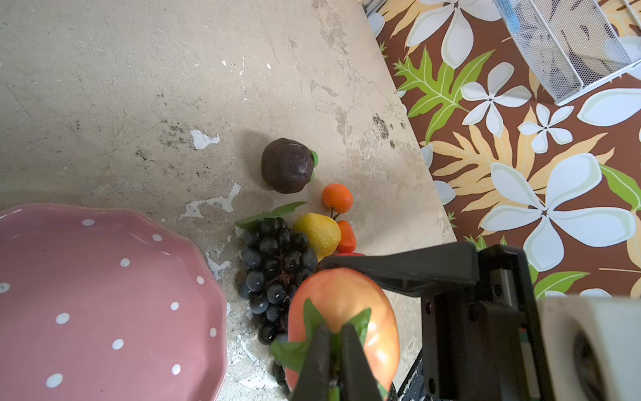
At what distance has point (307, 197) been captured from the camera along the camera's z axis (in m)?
0.36

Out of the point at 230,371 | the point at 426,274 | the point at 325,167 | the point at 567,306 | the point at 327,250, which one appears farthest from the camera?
the point at 325,167

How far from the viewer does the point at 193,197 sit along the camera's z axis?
0.861 feet

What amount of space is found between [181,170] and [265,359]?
192mm

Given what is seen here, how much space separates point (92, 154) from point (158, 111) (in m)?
0.07

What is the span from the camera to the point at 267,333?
0.24 metres

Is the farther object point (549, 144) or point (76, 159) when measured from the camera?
point (549, 144)

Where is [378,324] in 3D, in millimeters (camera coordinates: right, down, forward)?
(24, 47, 107)

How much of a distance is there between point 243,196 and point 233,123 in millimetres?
86

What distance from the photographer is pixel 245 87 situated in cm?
34.2

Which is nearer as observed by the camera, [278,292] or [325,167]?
[278,292]

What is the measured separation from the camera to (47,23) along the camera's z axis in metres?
0.23

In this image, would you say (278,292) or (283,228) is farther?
(283,228)

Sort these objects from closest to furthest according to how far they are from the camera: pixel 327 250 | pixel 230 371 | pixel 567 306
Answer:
pixel 567 306 < pixel 230 371 < pixel 327 250

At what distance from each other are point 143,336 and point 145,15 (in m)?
0.29

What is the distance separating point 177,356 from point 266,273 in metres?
0.09

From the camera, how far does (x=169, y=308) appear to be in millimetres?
217

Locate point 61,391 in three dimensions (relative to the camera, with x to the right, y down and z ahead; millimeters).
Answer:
(-157, 109, 171)

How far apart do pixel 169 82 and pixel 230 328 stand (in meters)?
0.24

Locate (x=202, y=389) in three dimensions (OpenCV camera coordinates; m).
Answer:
(-0.091, 0.137, 0.212)

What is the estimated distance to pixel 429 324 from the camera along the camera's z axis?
0.538 feet

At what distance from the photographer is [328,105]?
1.480 ft

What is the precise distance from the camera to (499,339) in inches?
4.51
